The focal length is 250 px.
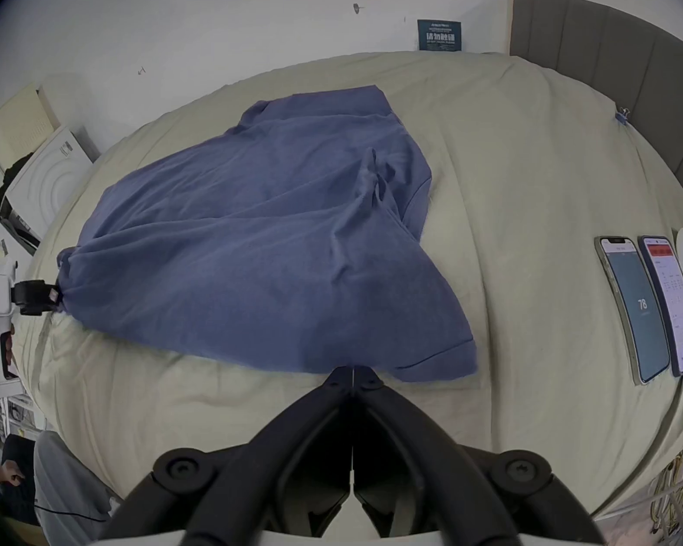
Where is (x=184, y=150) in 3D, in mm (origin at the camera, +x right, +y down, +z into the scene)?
(-302, -228, 369)

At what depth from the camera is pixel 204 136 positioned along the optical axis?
15.11 inches

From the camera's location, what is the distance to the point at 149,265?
0.222 meters

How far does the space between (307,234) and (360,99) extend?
0.229 meters

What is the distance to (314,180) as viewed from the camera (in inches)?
8.86

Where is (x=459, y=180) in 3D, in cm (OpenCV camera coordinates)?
(11.2, -8.8, 20.6)

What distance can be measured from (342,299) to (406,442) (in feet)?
0.352

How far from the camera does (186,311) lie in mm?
185

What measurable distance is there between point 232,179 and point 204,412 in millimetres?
251

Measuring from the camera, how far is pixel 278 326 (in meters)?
0.163

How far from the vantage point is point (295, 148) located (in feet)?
0.881

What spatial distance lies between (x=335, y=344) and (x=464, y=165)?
21.3 centimetres

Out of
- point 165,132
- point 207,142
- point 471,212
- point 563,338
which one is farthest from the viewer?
point 165,132

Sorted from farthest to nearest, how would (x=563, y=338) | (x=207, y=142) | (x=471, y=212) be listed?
(x=207, y=142) > (x=471, y=212) > (x=563, y=338)

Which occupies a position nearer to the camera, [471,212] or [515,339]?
[515,339]

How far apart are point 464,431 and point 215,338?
0.598 ft

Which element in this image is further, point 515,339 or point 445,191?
point 445,191

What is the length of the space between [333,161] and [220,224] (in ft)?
0.435

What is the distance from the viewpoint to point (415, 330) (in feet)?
0.468

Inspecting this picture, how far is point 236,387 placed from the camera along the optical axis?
155 millimetres

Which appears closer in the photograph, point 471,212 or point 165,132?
point 471,212

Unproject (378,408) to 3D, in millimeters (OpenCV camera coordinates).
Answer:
(12, 46, 75)

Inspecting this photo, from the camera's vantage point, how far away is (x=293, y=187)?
0.232 meters
